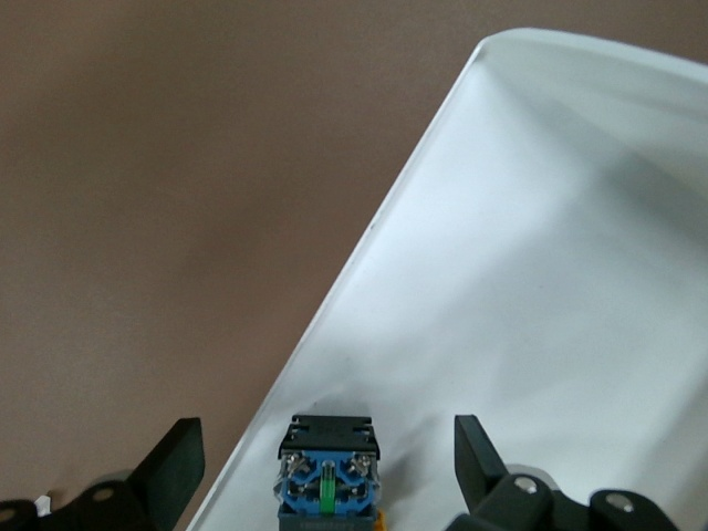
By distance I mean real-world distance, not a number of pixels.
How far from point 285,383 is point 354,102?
10.41 inches

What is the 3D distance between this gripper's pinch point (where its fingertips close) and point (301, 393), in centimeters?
2.7

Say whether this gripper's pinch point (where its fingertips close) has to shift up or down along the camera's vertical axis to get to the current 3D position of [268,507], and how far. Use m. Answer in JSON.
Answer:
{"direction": "down", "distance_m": 0.048}

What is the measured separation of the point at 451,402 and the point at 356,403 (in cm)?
4.2

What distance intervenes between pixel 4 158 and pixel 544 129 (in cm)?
43.0

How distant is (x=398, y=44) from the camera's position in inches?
14.20

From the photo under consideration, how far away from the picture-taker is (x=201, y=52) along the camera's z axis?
35.9cm

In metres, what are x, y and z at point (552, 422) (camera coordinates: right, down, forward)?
(0.087, 0.069, 0.189)

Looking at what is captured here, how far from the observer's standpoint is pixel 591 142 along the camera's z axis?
0.168 metres

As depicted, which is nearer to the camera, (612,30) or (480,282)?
(480,282)

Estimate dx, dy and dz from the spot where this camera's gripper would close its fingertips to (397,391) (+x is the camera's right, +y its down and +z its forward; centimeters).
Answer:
(2.9, -0.5, 2.4)

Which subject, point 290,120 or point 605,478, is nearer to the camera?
point 605,478

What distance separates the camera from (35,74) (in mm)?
360

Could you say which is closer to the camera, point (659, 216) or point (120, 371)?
point (659, 216)

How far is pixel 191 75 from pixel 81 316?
236mm

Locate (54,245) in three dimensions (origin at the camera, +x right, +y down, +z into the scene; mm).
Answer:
(-268, -20, 376)

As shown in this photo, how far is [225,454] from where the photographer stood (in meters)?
0.395

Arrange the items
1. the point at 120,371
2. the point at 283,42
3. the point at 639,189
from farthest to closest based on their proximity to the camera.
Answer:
the point at 120,371 → the point at 283,42 → the point at 639,189

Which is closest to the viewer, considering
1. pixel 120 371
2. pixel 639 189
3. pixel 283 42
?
pixel 639 189

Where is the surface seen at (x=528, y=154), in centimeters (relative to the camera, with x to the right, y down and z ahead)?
(7.0, -4.6, 17.5)

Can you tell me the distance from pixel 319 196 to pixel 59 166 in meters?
0.228

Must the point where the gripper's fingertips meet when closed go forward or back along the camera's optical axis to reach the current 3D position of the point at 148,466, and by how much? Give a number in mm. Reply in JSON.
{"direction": "back", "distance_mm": 47}

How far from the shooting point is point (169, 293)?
0.382m

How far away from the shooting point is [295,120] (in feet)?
1.202

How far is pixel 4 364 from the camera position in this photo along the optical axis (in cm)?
38.8

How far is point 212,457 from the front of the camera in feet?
1.299

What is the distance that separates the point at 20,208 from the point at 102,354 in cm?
14.7
